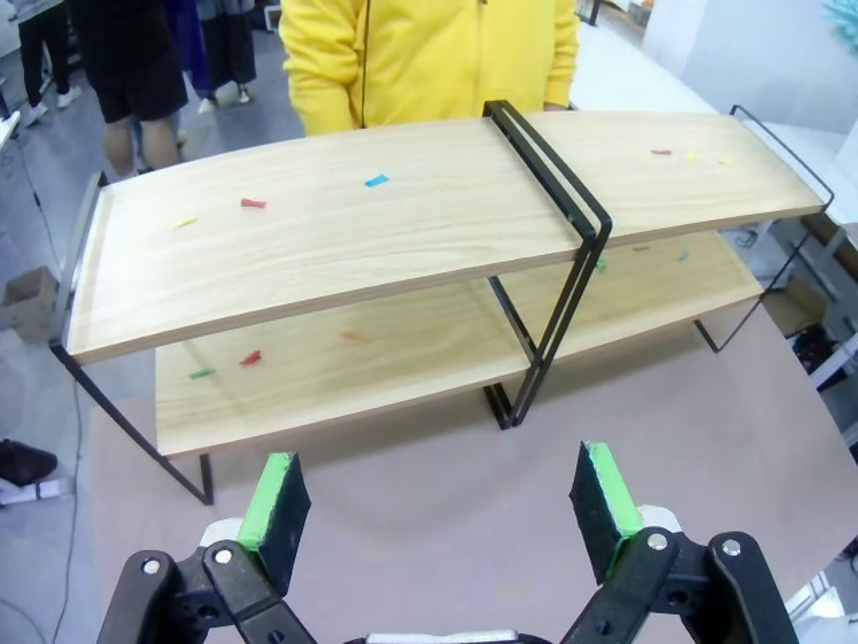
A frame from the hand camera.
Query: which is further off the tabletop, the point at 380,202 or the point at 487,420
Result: point at 380,202
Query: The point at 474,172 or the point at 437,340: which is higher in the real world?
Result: point at 474,172
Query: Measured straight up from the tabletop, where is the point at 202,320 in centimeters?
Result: 33.9
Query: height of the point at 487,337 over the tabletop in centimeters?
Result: 15.7
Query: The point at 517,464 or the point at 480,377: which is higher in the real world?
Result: point at 480,377
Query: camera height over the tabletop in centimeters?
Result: 59.3
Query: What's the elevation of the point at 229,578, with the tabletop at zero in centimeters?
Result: 49.3
